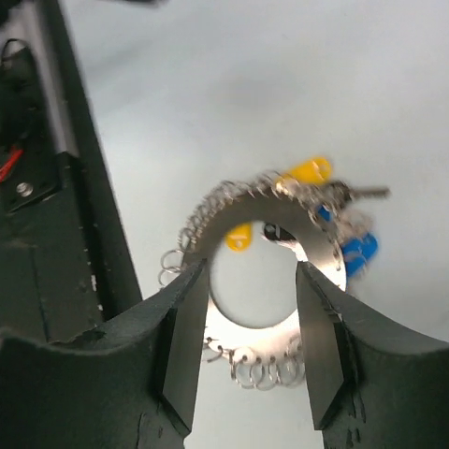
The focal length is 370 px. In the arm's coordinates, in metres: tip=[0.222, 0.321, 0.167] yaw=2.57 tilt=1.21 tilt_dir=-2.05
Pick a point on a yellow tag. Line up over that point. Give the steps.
Yellow tag: pixel (313, 170)
Spot straight below the gripper: (302, 304)
Offset right in the image: about 0.016 m
Offset up in the image: about 0.109 m
Image right, in the arm's axes = (cos(yaw), sin(yaw)) = (cos(2.57), sin(2.57)) = (-0.841, 0.541)
Image up, in the arm's axes = (-sin(yaw), cos(yaw)) = (-0.541, -0.841)
Move = offset right * image right + offset up * image up = 0.016 * (-0.841, 0.541) + 0.109 * (-0.541, -0.841) = (-0.072, -0.083) m
New position = tip + move = (0.222, 0.321) + (-0.072, -0.083) = (0.150, 0.238) m
Distance to move = sqrt((-0.072)^2 + (-0.083)^2) = 0.110 m
Lined up before moving (within 0.02 m)? 0.110 >= 0.02, so no
